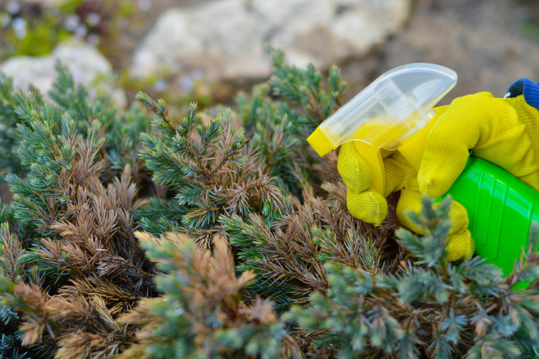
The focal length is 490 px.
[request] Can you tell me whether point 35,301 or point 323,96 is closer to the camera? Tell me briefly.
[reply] Going with point 35,301.
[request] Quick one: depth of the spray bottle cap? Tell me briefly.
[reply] Depth: 296mm.
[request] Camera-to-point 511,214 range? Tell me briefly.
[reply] Roughly 299mm.
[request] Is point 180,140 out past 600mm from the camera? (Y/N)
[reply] N.
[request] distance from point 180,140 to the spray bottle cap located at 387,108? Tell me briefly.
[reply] Roughly 130mm in a straight line.
